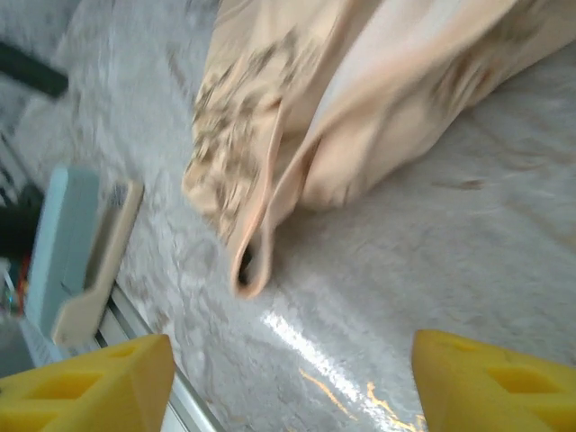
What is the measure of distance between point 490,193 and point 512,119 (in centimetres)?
3.9

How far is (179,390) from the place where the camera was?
243 millimetres

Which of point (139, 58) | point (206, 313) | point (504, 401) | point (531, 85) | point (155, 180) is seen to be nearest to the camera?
point (504, 401)

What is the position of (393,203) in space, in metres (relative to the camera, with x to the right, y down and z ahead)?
(0.058, -0.007, 0.194)

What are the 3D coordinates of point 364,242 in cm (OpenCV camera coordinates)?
(4.2, 1.5, 19.8)

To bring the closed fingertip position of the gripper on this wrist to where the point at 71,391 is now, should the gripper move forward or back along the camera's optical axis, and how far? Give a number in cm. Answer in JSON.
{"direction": "back", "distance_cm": 2.1}

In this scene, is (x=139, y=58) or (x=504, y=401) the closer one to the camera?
(x=504, y=401)

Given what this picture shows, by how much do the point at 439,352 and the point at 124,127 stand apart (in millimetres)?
384

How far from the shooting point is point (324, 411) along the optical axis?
0.187 metres

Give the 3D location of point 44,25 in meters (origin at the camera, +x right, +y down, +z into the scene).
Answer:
(-0.402, -0.313, 0.572)

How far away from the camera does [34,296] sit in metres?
0.282

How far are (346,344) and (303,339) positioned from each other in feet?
0.087

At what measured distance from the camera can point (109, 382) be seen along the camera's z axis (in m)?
0.066

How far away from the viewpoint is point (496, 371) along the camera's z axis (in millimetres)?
70

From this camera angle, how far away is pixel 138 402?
2.95 inches

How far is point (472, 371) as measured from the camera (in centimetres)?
6.8

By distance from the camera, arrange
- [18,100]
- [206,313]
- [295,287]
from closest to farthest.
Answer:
[295,287]
[206,313]
[18,100]

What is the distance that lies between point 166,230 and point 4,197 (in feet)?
1.248

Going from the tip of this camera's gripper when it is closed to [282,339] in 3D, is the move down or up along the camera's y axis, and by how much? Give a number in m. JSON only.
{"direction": "down", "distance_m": 0.039}

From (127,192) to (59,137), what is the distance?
0.226 m

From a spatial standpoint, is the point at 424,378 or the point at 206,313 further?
the point at 206,313

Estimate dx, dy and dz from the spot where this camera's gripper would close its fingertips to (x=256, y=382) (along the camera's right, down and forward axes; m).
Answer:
(-0.021, 0.066, 0.120)

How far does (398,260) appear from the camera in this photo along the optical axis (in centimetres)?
18.5

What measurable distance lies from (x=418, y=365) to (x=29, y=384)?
0.087 metres

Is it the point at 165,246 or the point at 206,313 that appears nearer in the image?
the point at 206,313

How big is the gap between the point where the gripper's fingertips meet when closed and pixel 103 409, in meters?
0.046

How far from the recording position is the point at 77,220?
0.287 metres
